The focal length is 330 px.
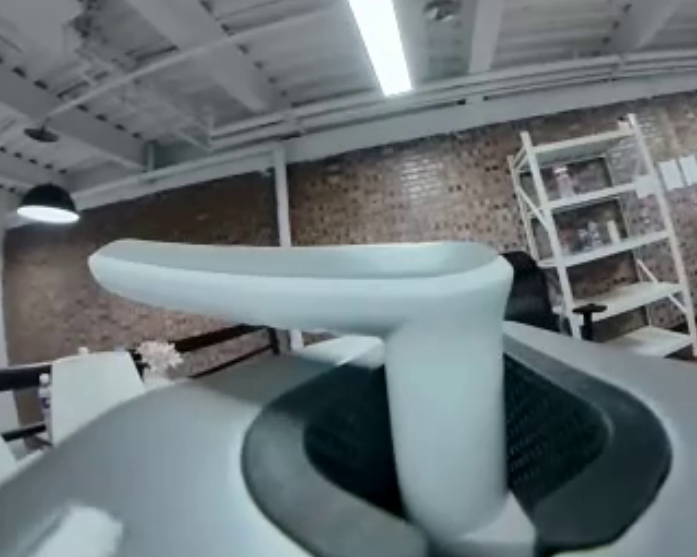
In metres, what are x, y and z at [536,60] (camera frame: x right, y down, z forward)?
(1.828, -2.110, 2.404)

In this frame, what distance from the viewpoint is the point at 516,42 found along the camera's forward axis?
2150 mm

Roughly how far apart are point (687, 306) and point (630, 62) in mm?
2296

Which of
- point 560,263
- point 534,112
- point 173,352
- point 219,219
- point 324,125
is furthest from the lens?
point 219,219

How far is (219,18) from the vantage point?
1823 millimetres

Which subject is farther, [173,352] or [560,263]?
[560,263]

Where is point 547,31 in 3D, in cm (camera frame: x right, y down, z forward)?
(169.2, -209.8, 195.9)

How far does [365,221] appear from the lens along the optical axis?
3010mm

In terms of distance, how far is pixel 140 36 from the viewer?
1873 mm

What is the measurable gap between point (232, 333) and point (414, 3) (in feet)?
8.788

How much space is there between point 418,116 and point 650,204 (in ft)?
8.028

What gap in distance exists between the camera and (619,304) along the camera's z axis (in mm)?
1918

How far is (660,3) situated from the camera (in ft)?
3.756

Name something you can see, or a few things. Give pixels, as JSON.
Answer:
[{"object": "white dustpan handle", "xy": [444, 335]}]

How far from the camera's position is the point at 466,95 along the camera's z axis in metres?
2.407

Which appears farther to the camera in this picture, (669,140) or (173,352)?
(669,140)

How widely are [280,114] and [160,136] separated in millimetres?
1892

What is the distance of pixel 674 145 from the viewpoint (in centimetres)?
209.7
